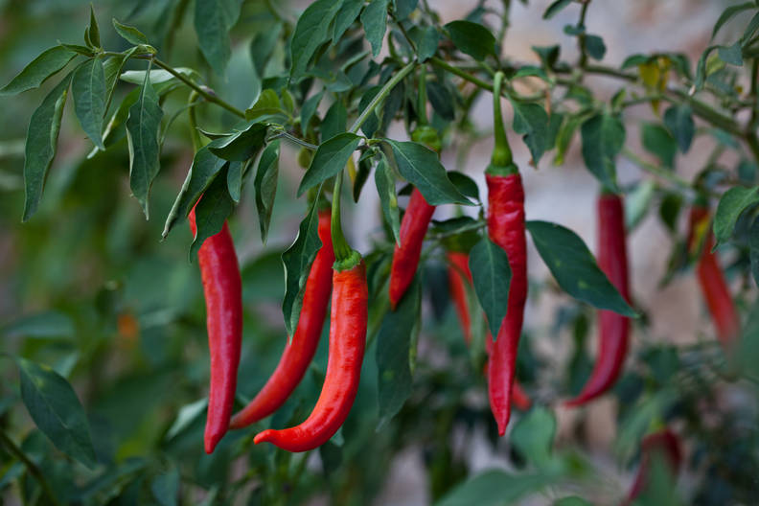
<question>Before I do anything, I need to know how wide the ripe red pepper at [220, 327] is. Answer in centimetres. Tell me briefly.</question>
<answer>The width of the ripe red pepper at [220, 327] is 1.4 cm.</answer>
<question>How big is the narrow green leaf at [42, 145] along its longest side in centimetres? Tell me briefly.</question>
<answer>The longest measurement of the narrow green leaf at [42, 145] is around 5.7 cm.</answer>
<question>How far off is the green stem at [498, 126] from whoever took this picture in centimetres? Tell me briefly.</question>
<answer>The green stem at [498, 126] appears at a camera distance of 46.9 cm.</answer>
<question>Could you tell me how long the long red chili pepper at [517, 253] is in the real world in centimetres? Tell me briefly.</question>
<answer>The estimate for the length of the long red chili pepper at [517, 253] is 14.6 cm.</answer>
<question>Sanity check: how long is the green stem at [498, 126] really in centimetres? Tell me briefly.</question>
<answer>The maximum extent of the green stem at [498, 126] is roughly 3.8 cm.</answer>
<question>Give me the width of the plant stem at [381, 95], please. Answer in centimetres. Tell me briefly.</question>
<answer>Edge to edge, the plant stem at [381, 95] spans 0.3 cm.</answer>
